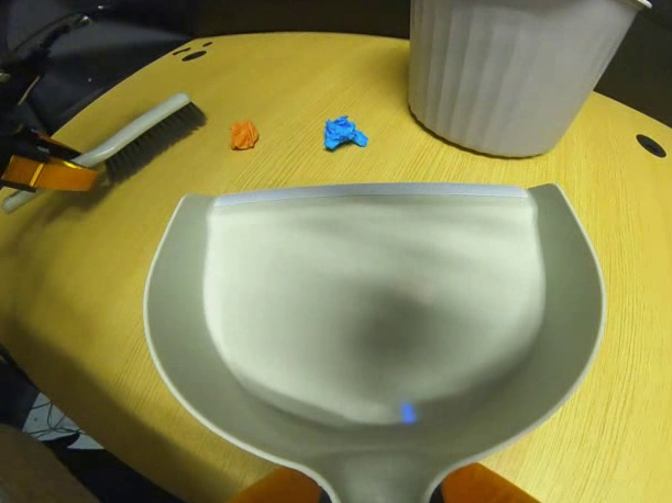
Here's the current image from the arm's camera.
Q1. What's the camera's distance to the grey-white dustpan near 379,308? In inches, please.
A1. 6.4 inches.

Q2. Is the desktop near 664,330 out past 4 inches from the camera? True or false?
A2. True.

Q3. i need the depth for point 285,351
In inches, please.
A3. 6.2 inches.

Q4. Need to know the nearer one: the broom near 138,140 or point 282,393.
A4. Point 282,393.

